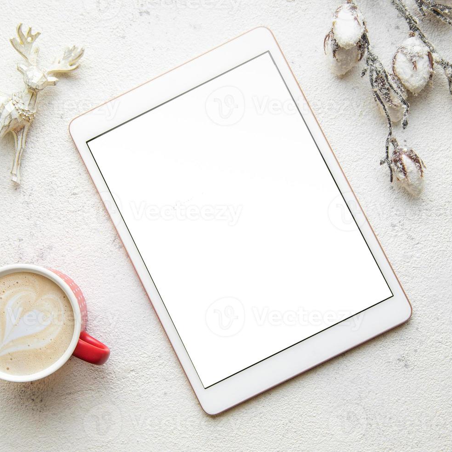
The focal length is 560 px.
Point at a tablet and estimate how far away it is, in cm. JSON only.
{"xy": [240, 220], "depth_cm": 42.8}
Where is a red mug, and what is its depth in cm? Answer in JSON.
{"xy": [80, 318], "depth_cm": 39.3}
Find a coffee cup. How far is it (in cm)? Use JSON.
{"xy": [27, 323], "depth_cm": 39.2}
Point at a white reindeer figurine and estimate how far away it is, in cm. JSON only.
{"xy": [7, 104], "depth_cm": 42.6}
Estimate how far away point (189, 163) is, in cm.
43.0
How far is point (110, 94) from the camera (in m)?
0.444
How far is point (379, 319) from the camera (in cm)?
42.5
